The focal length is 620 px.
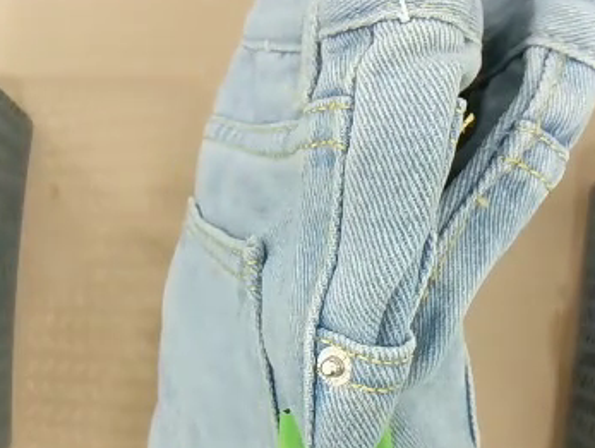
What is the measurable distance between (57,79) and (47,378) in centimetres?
23.7

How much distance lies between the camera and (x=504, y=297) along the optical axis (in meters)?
0.465

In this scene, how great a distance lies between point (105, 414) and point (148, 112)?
0.769 ft

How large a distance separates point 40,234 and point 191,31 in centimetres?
19.8

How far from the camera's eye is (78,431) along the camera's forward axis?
45.2 centimetres

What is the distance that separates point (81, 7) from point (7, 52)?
2.87 inches

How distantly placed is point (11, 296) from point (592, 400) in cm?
45.4

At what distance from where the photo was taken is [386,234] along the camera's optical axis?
0.108 m

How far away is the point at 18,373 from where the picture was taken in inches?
17.97

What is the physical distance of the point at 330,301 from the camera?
0.111m

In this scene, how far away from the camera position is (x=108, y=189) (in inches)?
18.55

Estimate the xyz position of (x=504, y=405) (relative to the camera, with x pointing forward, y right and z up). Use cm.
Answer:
(45.7, 16.1, -14.1)

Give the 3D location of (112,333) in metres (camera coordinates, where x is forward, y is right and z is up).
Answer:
(0.460, -0.143, -0.081)

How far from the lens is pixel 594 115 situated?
48.0 centimetres

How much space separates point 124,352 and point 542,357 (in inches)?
12.86

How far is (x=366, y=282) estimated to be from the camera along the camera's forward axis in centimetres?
10.9

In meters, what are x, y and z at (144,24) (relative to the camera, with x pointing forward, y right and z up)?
(0.485, -0.126, 0.163)

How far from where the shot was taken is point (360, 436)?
114 mm
